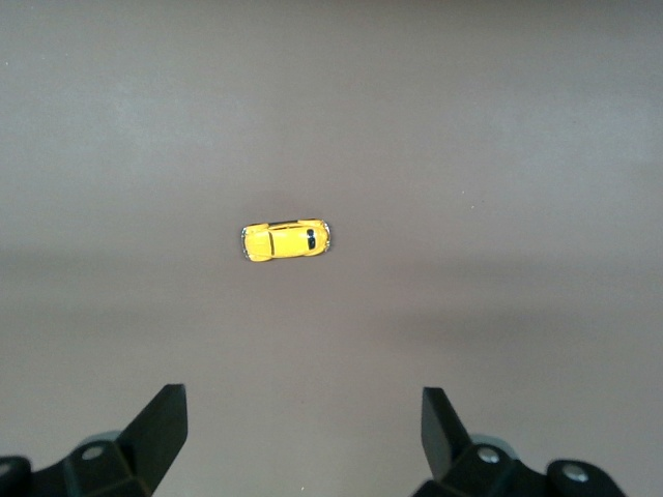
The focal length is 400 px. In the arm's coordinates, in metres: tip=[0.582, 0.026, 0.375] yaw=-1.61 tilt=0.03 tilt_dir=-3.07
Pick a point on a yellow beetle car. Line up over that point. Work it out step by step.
Yellow beetle car: at (286, 241)
Where the gripper would land: (322, 253)
Gap right in the image ~ -0.043 m
Gap up in the image ~ 0.021 m
Image right, in the arm's axes = (cos(yaw), sin(yaw)) = (cos(-1.61), sin(-1.61)) = (-0.039, -0.999)
Image up, in the arm's axes = (-sin(yaw), cos(yaw)) = (0.999, -0.039)
Move = gap right * image right + gap up * image up = -0.043 * (-0.039, -0.999) + 0.021 * (0.999, -0.039) = (0.023, 0.042) m
Goal = tip + move = (0.582, 0.026) + (0.023, 0.042) = (0.605, 0.068) m
Length of the move = sqrt(0.023**2 + 0.042**2) = 0.048 m
Lined up already (within 0.02 m)? 0.048 >= 0.02, so no
